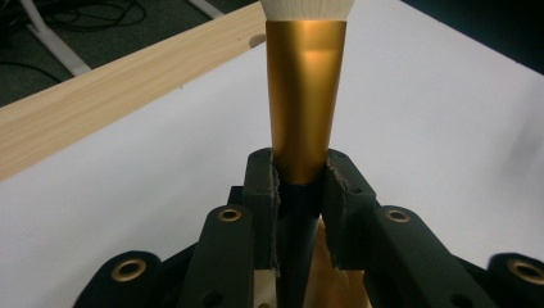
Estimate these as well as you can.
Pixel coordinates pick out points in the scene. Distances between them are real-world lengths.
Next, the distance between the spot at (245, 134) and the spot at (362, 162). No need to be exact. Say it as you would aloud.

Eleven centimetres.

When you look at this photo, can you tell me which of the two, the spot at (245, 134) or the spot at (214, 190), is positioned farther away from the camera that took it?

The spot at (245, 134).

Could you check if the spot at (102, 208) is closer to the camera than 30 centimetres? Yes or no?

Yes.

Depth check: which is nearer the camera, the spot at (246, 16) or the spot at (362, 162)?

The spot at (362, 162).

